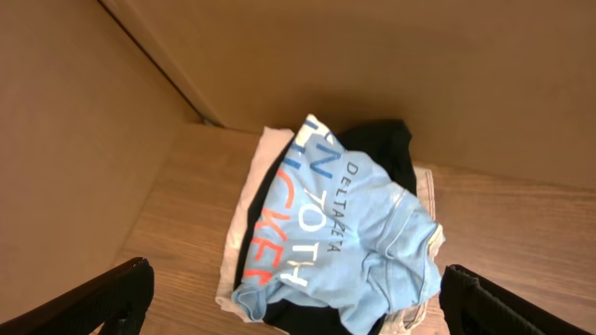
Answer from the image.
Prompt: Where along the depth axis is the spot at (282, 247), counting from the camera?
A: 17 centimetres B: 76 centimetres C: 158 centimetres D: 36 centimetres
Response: D: 36 centimetres

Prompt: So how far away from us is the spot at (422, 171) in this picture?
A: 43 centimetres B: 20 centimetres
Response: A: 43 centimetres

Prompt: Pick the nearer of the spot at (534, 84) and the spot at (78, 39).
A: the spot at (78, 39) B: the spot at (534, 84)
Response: B: the spot at (534, 84)

